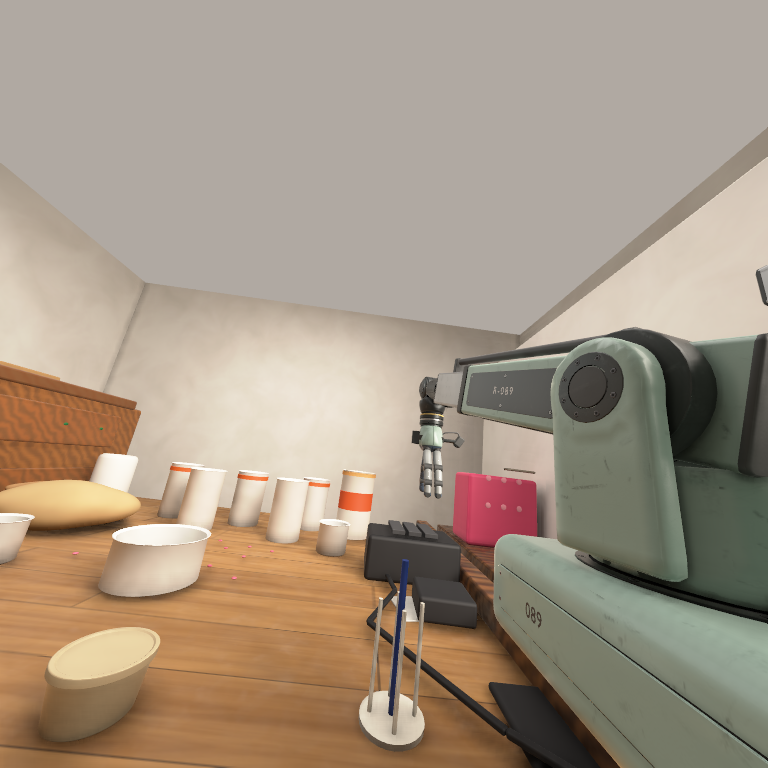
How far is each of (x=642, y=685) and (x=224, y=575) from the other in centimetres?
88.6

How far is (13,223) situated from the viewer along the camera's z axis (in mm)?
1865

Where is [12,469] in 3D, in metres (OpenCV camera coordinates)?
(-1.409, 0.324, 1.121)

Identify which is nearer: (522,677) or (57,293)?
(522,677)

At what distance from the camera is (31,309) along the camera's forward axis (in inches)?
79.55

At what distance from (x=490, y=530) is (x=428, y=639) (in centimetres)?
99.5

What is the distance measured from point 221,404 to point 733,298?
10.123 feet

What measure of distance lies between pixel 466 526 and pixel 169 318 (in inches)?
123.62

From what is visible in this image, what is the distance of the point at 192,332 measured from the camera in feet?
9.28

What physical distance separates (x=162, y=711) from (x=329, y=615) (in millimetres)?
324

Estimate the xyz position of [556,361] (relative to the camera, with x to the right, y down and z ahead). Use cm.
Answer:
(18.9, -2.5, 32.3)

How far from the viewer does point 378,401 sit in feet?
9.06

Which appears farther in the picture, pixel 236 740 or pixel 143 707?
pixel 143 707

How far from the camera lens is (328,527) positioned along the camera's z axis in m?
1.03

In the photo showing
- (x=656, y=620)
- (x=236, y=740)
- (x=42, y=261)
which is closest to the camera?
(x=656, y=620)

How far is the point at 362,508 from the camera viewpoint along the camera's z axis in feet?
4.23

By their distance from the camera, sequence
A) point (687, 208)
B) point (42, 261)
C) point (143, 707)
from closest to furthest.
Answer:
point (143, 707)
point (687, 208)
point (42, 261)

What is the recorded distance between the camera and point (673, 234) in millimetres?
1019

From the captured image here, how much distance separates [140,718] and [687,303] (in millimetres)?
1529

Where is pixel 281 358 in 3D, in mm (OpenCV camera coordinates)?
(-976, -243, 2815)

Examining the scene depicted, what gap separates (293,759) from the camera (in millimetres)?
321

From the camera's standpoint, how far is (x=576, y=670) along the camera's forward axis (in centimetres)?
18.3

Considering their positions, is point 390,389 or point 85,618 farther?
point 390,389
